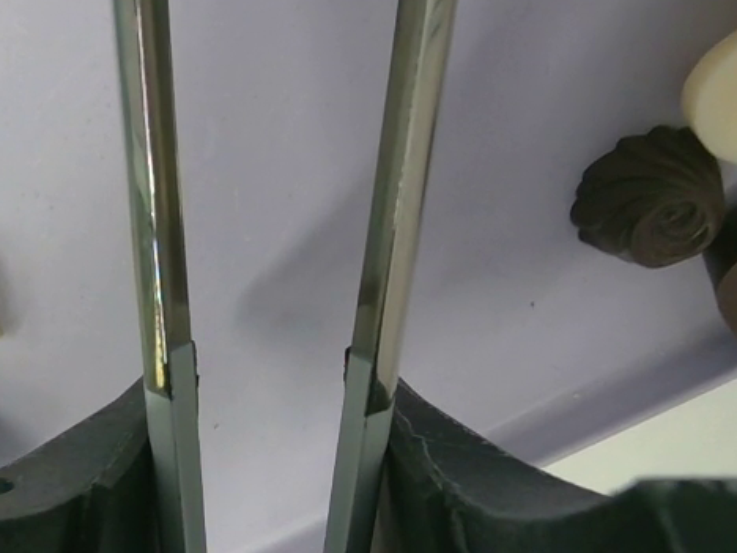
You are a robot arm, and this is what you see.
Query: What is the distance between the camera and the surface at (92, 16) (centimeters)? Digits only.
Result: 12.7
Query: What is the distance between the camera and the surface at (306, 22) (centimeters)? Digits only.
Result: 13.2
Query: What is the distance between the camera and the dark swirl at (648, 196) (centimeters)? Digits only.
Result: 14.3
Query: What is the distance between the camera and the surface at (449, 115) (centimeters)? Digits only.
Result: 14.4
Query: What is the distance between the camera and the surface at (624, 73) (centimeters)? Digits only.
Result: 14.2
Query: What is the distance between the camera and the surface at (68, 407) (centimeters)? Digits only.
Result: 18.1
